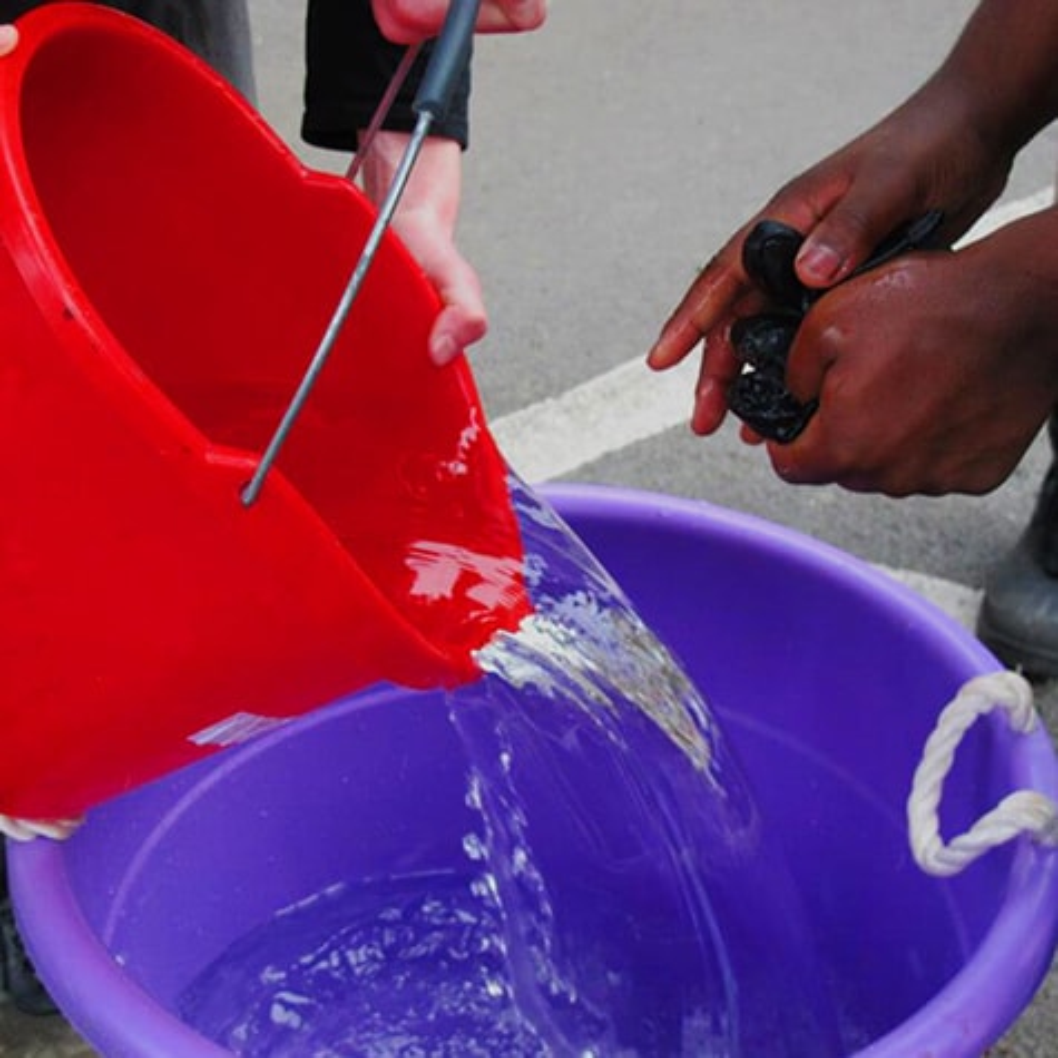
The depth of the metal rod @ (344, 308) is 97.0 centimeters.
Seen from the camera, pixel (248, 424) lies at a depth of 118.3 centimeters.
Relative to the camera, pixel (212, 295) sits at a depth of 118.3 centimeters.
The camera is separated from pixel (453, 578) by 114.1 centimeters.
The depth of pixel (816, 337) is 110.1 centimeters.
The actual distance between the metal rod @ (344, 308) and pixel (816, 337) is close to 22.6 centimeters.
